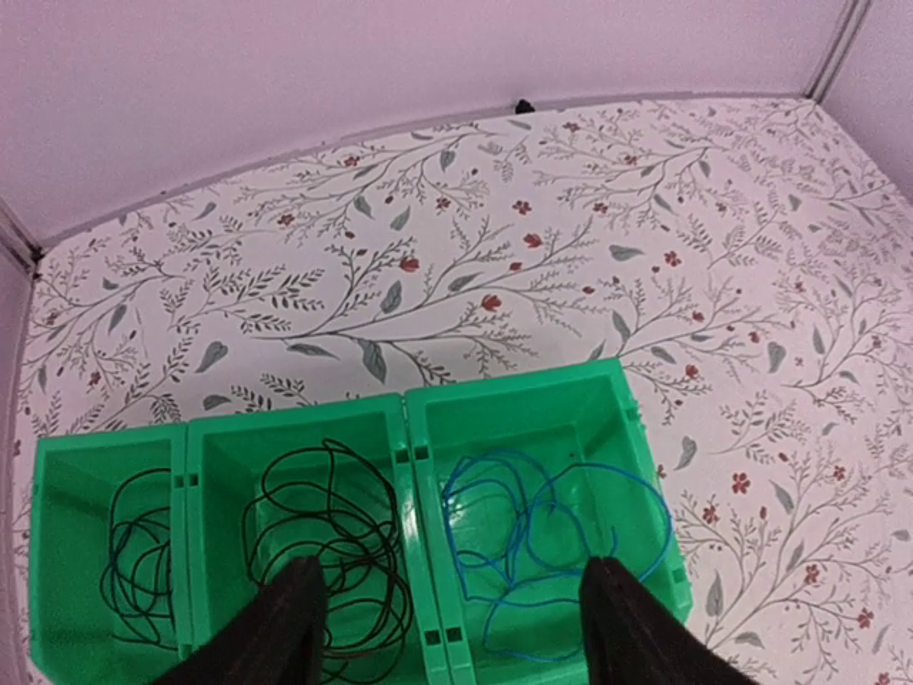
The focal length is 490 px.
From the hand's current position, the green three-compartment bin located at (x=565, y=417) is to the right.
For the fingertips to be even with the green three-compartment bin located at (x=565, y=417), the arm must advance 18.9 cm.
